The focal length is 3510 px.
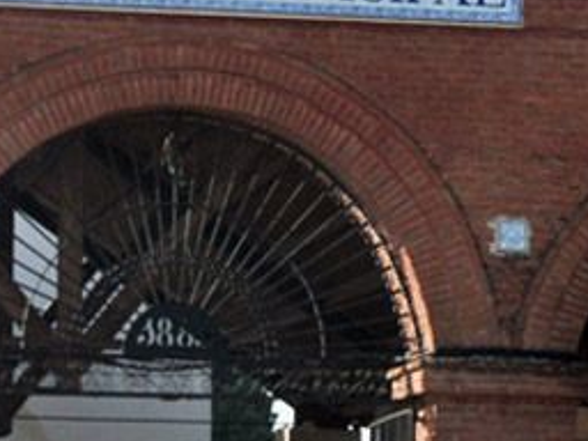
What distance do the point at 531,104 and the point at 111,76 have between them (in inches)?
103

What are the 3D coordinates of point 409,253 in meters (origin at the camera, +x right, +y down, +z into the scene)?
(0.70, 0.20, 21.30)

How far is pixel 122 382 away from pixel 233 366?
9.35ft

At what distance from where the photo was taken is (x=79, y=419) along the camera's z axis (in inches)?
1210

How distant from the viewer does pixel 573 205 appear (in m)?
21.5

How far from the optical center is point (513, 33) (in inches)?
844

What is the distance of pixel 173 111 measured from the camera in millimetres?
21152

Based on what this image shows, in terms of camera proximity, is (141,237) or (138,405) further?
(138,405)

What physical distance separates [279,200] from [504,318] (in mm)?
1736

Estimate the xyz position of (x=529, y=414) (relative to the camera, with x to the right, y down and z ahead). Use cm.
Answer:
(142, 117, 2129)

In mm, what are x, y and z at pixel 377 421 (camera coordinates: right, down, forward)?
(555, 1332, 23317)

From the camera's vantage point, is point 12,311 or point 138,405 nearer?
point 12,311

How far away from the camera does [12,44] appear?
68.3ft

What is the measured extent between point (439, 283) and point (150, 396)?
2130 millimetres

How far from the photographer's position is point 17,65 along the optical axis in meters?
20.8

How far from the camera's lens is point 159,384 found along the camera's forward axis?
22747mm

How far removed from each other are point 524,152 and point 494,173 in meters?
0.24

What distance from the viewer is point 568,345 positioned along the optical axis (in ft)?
70.3

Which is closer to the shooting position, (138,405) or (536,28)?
(536,28)

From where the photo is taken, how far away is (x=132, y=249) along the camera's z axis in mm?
22006

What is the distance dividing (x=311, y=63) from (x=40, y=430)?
12.7 m
